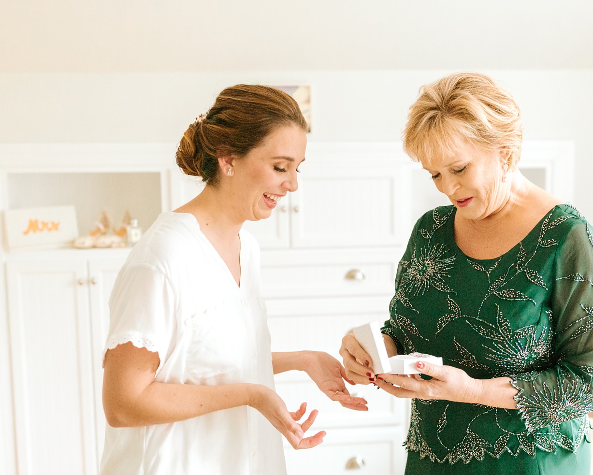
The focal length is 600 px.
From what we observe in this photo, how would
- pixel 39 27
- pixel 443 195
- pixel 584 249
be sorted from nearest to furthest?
pixel 584 249 < pixel 39 27 < pixel 443 195

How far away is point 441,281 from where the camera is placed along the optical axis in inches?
52.5

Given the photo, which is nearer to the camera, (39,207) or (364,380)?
(364,380)

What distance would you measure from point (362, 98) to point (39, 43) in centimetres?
148

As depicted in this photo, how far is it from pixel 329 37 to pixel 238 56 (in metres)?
0.43

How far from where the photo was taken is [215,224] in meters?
1.31

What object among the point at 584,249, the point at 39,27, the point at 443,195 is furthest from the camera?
the point at 443,195

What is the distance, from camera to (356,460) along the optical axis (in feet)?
9.76

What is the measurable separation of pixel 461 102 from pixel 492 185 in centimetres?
19

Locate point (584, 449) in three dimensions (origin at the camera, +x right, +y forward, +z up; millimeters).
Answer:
(626, 1282, -461)

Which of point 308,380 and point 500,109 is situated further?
point 308,380

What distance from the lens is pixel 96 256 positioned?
283cm

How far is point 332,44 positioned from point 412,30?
0.36m

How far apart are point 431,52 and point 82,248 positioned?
1897 mm

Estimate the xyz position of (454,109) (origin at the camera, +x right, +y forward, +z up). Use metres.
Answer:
(0.33, 1.24, 0.26)

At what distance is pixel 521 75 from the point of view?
118 inches

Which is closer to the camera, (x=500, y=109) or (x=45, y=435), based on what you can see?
(x=500, y=109)

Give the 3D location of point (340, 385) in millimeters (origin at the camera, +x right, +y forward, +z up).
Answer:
(108, 1445, -360)

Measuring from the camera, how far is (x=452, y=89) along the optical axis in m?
1.25

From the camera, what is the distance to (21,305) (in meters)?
2.82

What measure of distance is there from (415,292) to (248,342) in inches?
16.0

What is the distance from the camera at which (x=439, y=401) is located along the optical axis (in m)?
1.34

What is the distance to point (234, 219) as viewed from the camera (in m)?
1.34
